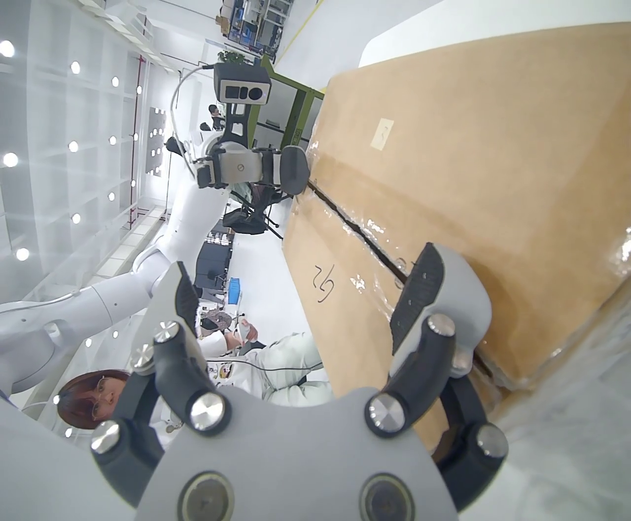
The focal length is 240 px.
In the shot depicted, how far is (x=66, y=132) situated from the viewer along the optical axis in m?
3.864

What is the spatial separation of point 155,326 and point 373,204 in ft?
0.494

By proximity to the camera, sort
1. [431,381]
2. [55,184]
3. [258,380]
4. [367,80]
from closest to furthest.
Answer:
[431,381] → [367,80] → [258,380] → [55,184]

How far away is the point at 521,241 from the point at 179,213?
1.588 feet

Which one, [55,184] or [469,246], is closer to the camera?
[469,246]

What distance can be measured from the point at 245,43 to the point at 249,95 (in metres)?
6.261

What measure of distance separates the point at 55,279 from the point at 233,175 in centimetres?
599.1

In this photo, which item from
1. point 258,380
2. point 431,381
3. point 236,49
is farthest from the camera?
point 236,49

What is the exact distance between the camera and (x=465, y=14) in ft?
0.891

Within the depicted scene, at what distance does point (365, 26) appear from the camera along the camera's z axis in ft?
6.043

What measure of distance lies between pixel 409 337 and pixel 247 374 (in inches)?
42.18

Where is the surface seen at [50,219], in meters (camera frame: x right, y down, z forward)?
(-4.485, -0.588, 3.870)

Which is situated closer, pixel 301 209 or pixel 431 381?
pixel 431 381

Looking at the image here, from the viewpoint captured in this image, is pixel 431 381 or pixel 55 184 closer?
pixel 431 381

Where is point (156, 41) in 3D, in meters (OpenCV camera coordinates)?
(-3.493, -4.971, 5.098)

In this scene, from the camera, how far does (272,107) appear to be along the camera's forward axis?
5.125 ft

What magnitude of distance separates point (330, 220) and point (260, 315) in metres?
3.154

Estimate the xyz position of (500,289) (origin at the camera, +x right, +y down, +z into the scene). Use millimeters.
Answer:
(79, 15, 90)

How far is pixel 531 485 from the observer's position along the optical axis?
16.6 centimetres

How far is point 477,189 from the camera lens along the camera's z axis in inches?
4.12

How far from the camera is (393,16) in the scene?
1.506 meters

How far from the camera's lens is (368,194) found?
0.181 metres

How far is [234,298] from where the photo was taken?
15.050ft
